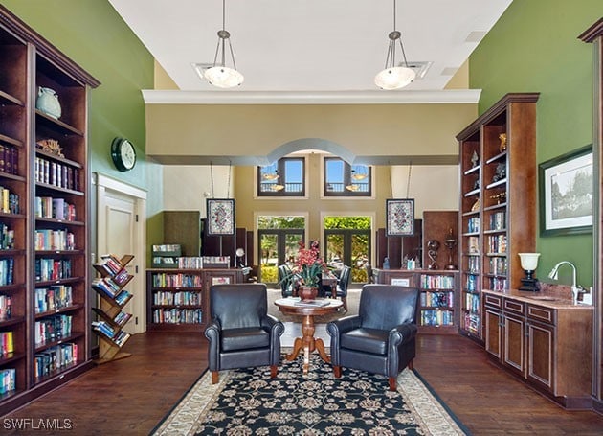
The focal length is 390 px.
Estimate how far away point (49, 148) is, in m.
3.87
